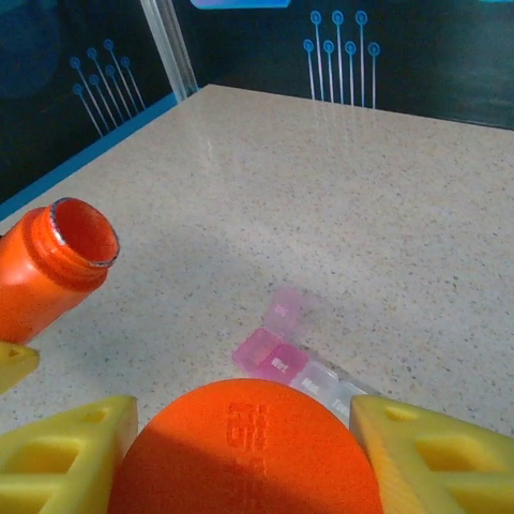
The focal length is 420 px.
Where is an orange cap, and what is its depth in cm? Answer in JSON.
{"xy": [243, 444], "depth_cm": 7.8}
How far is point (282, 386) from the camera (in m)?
0.086
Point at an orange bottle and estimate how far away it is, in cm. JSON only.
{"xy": [56, 256], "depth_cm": 20.0}
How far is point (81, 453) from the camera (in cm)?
6.6
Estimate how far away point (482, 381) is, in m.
0.309
